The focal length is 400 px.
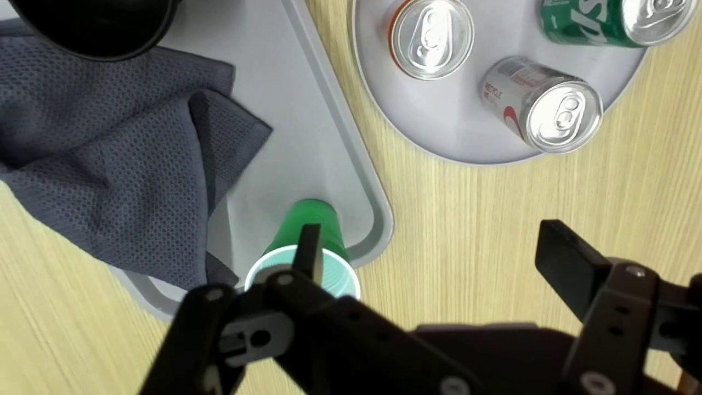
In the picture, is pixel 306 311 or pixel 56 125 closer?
pixel 306 311

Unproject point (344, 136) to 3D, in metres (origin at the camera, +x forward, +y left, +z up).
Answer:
(0.388, 0.010, 0.055)

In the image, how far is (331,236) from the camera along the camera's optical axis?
352 millimetres

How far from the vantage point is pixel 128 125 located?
0.362m

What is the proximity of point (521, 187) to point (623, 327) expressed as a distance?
0.365 metres

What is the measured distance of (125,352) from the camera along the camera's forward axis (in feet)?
1.648

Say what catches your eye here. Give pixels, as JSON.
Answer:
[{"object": "cup", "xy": [313, 217]}]

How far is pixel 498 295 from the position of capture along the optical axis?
48.3 cm

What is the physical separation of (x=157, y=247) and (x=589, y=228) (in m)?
0.463

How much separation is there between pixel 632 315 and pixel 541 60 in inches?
13.32

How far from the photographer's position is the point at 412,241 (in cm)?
44.8

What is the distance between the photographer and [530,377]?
0.257ft

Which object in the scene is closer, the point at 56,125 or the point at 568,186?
the point at 56,125

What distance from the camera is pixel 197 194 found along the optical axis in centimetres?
38.9

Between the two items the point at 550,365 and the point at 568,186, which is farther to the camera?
the point at 568,186

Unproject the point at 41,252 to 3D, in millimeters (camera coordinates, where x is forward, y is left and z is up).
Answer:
(441, 344, -66)

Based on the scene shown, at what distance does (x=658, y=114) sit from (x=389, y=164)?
10.61 inches

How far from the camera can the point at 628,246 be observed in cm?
45.9
